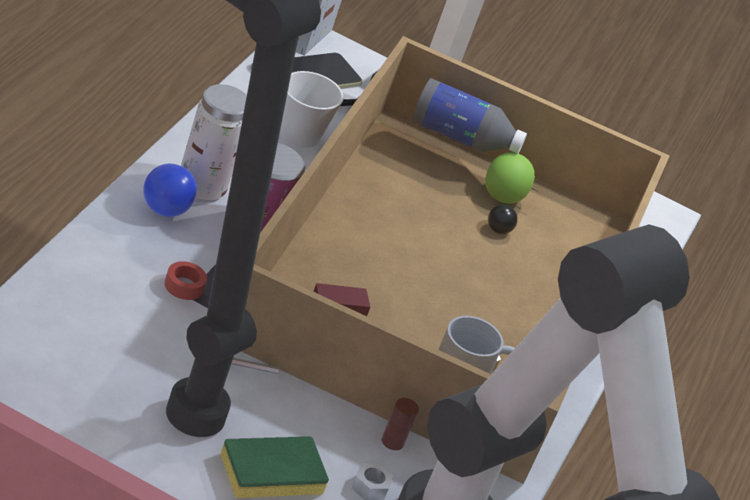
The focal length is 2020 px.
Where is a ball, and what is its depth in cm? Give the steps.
Position in the image: (169, 190)
Edge pixels: (151, 171), (188, 209)
Span in the image = √((188 − 151)² + (209 − 171)²) = 53 px
Actual span ≈ 6.5 cm
Depth = focal length × actual span / span in the image = 2020 × 6.5 / 53 = 247.7 cm
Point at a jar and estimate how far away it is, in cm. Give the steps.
Position in the image: (215, 140)
Edge pixels: (198, 198), (230, 86)
Span in the image = √((230 − 198)² + (198 − 86)²) = 116 px
Actual span ≈ 15.1 cm
Depth = focal length × actual span / span in the image = 2020 × 15.1 / 116 = 262.9 cm
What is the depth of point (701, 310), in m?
3.772
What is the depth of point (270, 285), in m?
2.304
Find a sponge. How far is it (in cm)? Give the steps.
Position in the image: (273, 466)
Edge pixels: (225, 468), (322, 465)
Span in the image = √((322 − 225)² + (468 − 465)²) = 97 px
Actual span ≈ 10.9 cm
Depth = focal length × actual span / span in the image = 2020 × 10.9 / 97 = 227.0 cm
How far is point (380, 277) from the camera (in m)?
2.547
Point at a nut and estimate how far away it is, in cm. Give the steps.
Position in the image: (374, 476)
Edge pixels: (356, 476), (388, 487)
Span in the image = √((388 − 356)² + (487 − 476)²) = 34 px
Actual span ≈ 3.7 cm
Depth = focal length × actual span / span in the image = 2020 × 3.7 / 34 = 219.8 cm
